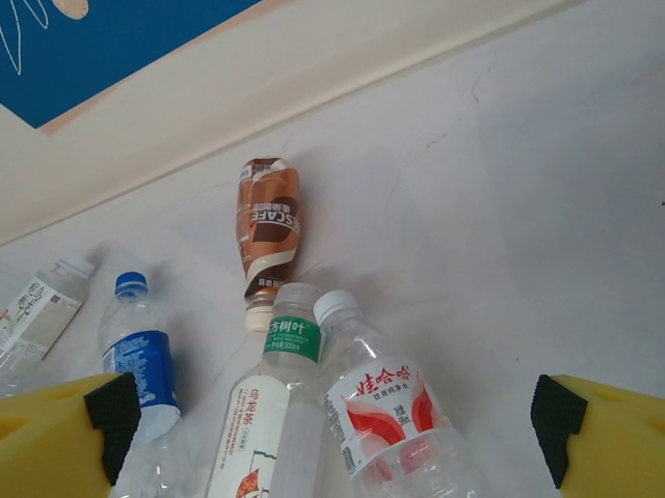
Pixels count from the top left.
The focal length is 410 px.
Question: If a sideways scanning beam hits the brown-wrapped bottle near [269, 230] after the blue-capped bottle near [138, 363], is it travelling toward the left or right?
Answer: right

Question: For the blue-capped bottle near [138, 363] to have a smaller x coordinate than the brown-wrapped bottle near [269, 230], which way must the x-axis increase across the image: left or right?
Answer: right

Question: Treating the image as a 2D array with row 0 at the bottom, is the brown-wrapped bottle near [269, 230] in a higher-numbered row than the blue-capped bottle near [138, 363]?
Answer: yes

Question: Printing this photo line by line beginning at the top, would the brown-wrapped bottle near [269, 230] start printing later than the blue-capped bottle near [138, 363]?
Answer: no

